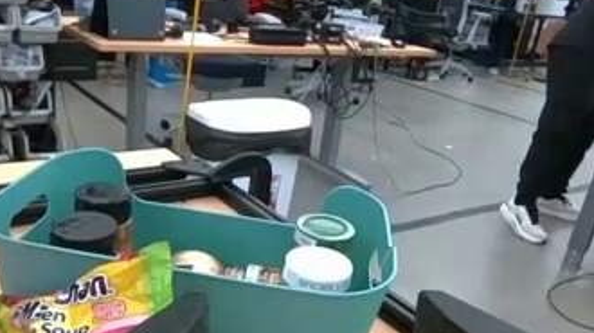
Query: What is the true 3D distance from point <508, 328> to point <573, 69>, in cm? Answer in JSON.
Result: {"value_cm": 273.7}
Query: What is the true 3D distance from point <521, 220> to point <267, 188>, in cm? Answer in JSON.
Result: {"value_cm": 250.7}
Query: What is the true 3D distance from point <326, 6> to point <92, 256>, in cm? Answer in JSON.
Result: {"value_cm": 294.8}
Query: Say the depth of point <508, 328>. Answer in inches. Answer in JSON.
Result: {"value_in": 3.4}
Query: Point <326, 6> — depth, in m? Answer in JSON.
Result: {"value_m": 3.130}
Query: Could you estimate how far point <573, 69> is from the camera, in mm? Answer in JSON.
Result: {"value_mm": 2548}
